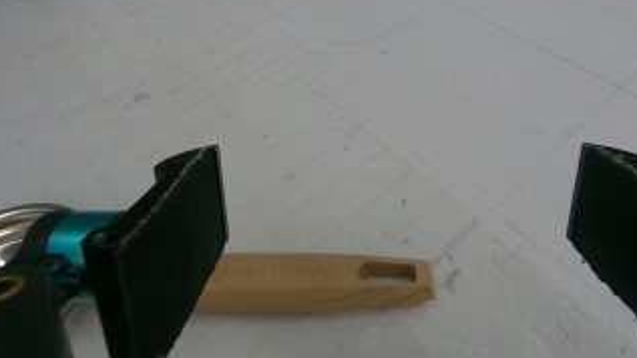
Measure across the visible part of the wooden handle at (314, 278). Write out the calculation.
Real size: about 2.1 cm
Edge pixels: (314, 254), (314, 310)
Size in the image = 310 - 254 = 56 px
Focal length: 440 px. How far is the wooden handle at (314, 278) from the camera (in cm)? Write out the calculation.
Depth = focal length * real size / size in the image = 440 * 2.1 / 56 = 16.5 cm
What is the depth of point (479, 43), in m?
0.283
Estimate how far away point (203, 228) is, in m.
0.088
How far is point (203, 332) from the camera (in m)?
0.165
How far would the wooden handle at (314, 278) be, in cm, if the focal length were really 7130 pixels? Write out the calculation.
Depth = focal length * real size / size in the image = 7130 * 2.1 / 56 = 267.4 cm
